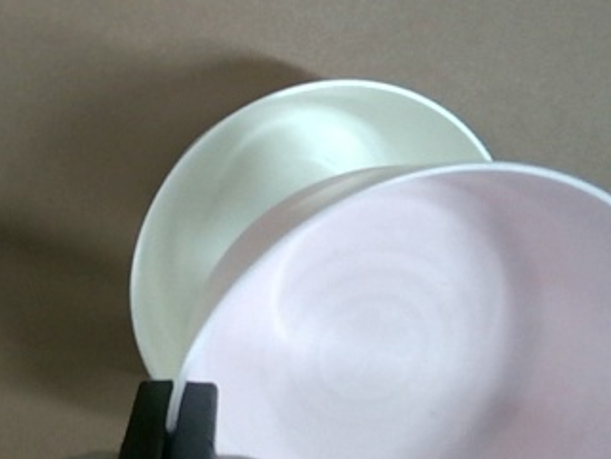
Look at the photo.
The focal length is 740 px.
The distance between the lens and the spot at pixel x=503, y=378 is 20 cm.
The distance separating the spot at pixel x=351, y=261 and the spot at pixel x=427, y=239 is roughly 2 cm.
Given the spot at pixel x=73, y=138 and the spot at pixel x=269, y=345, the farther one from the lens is the spot at pixel x=73, y=138.
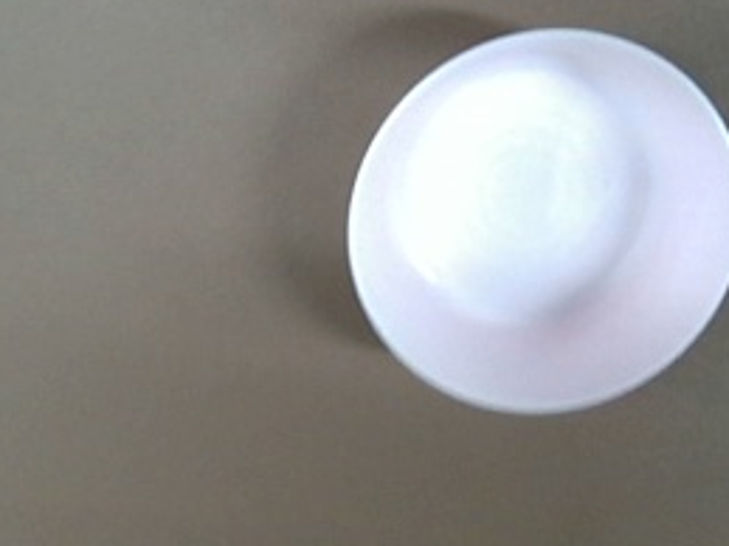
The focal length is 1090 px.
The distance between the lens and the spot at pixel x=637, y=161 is 35 cm.
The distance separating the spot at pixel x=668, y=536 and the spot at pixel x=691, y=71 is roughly 18 cm.
